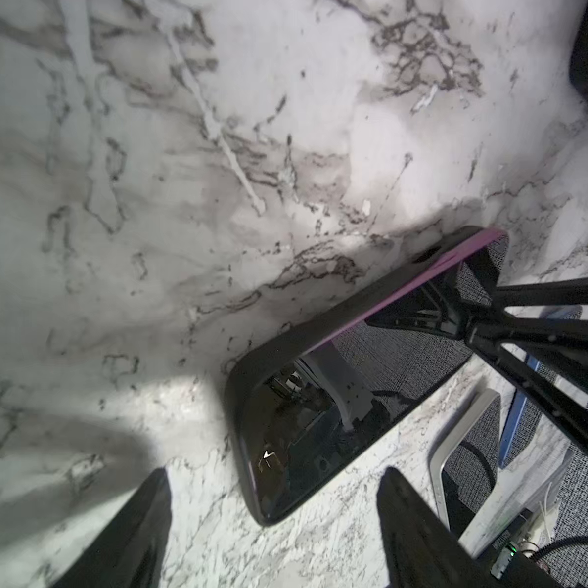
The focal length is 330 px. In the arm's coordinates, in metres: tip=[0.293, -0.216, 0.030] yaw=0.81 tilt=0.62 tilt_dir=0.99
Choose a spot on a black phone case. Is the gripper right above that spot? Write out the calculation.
Black phone case: pixel (235, 395)
Spot straight below the gripper: (240, 455)
Offset right in the picture ~ 0.001 m
Offset up in the picture ~ 0.018 m
Picture right, in the arm's axes = (cos(yaw), sin(yaw)) = (cos(0.81), sin(0.81)) = (0.689, 0.724)
Picture up, in the arm's axes = (-sin(yaw), cos(yaw)) = (-0.724, 0.689)
Move = offset right * picture right + offset up * picture up = 0.001 * (0.689, 0.724) + 0.018 * (-0.724, 0.689) = (-0.012, 0.013) m
New position = tip + move = (0.293, -0.216) + (-0.012, 0.013) = (0.281, -0.203) m
Length of the move = sqrt((-0.012)**2 + 0.013**2) = 0.018 m
Lined up (within 0.02 m)? 0.018 < 0.02, so yes
